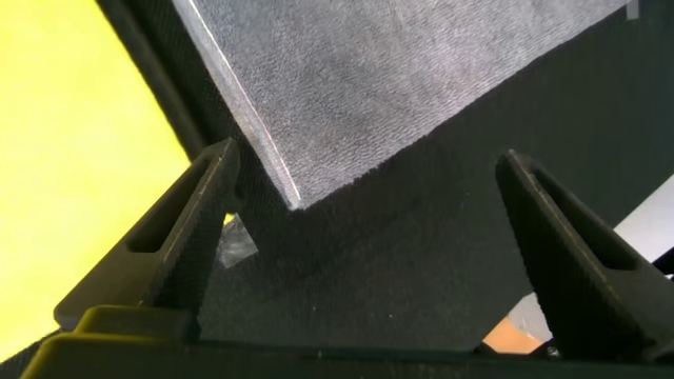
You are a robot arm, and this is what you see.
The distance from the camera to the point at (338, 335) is 19 cm.
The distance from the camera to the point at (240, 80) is 14 cm.
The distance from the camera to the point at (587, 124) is 24 cm.
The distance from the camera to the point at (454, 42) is 17 cm.
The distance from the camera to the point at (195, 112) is 14 cm.
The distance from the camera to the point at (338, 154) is 16 cm.
